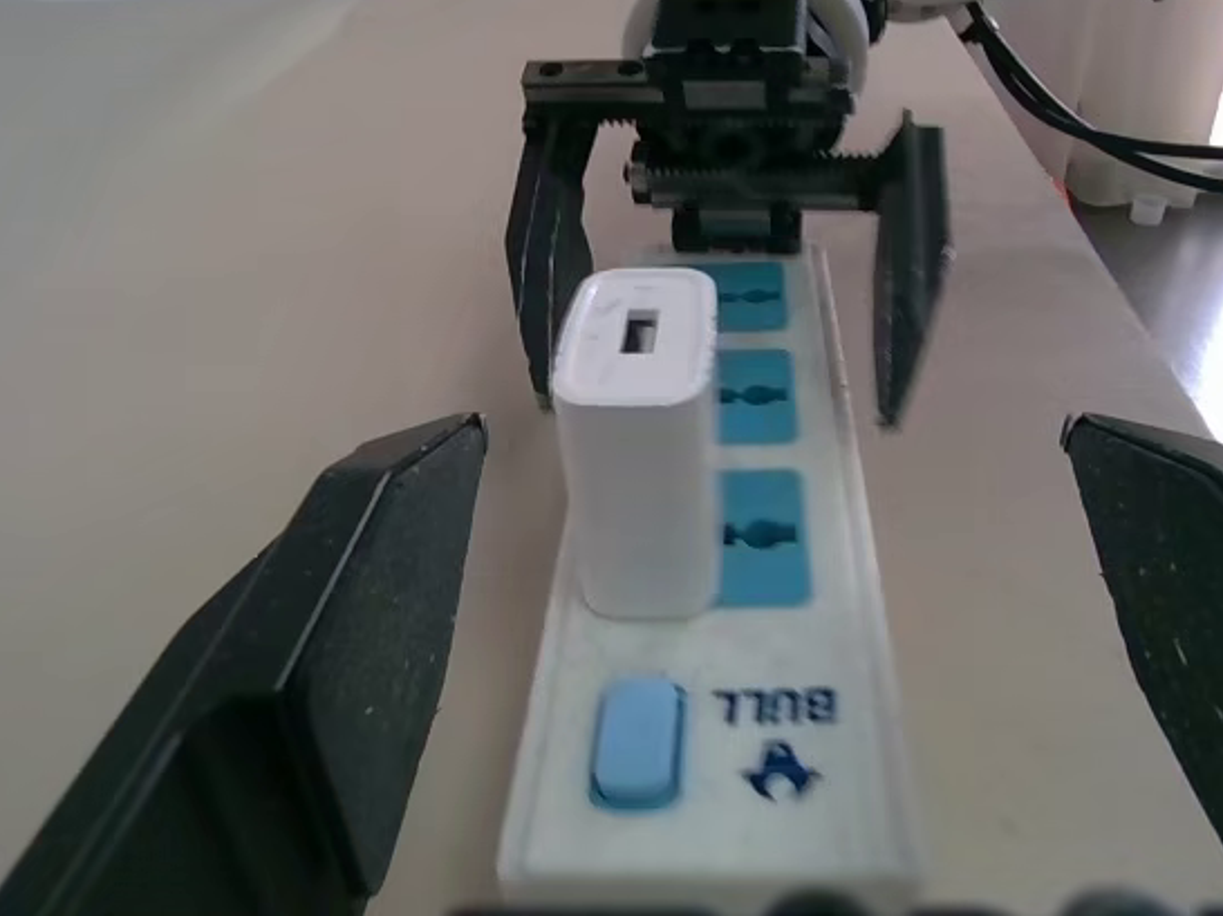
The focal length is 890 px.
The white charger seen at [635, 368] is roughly 2.1cm across.
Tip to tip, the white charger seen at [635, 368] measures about 5.6cm.
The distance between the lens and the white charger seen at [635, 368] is 12.4cm.
